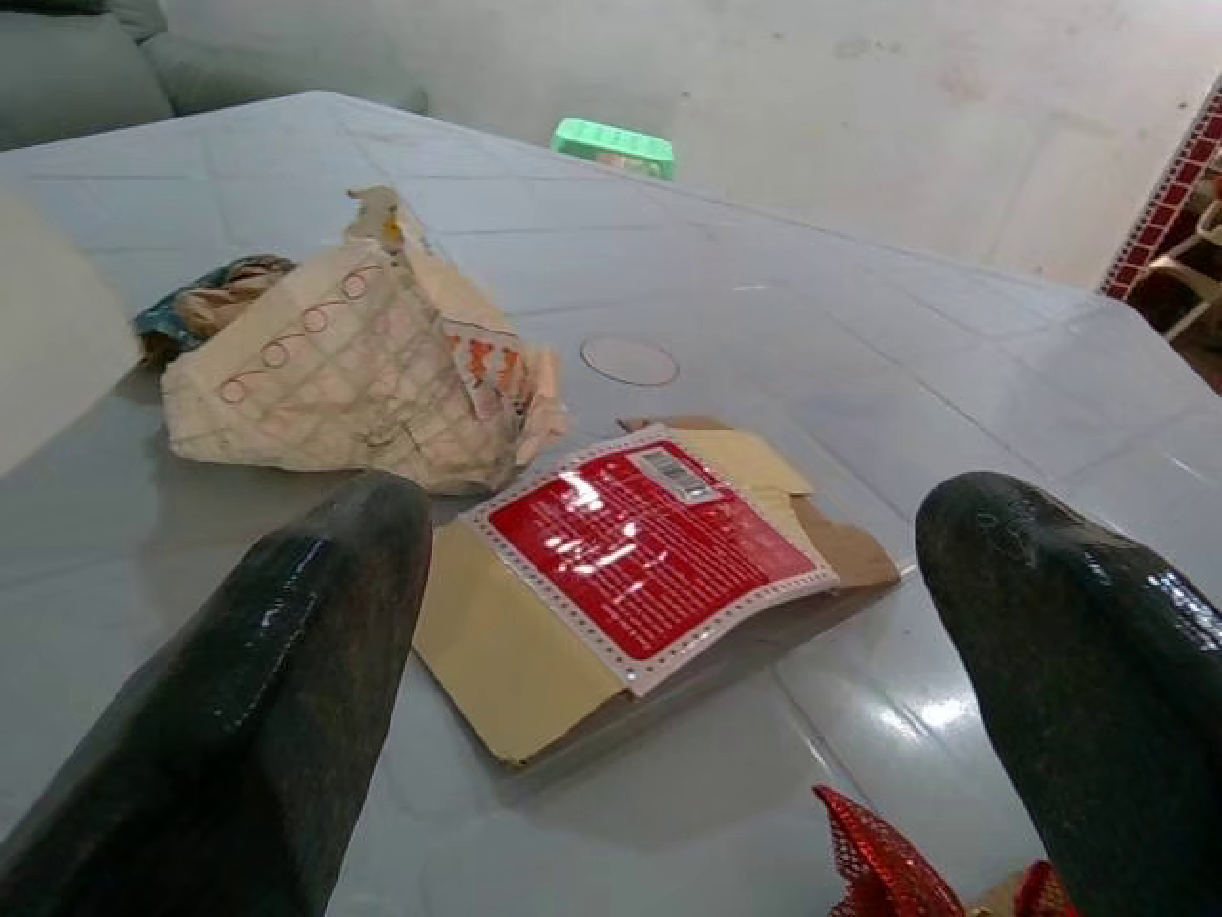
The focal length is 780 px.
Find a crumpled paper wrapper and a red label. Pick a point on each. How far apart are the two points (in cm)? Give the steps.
Crumpled paper wrapper: at (354, 383), depth ≈ 23.3 cm
Red label: at (631, 545), depth ≈ 22.6 cm
Difference across the image ≈ 9.6 cm
Depth difference = 23.3 - 22.6 = 0.7 cm
Distance = sqrt(difference across the image^2 + depth difference^2) = sqrt(9.6^2 + 0.7^2) = 9.6 cm
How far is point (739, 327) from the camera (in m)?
0.44
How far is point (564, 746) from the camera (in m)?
0.18
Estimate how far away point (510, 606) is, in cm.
20.4
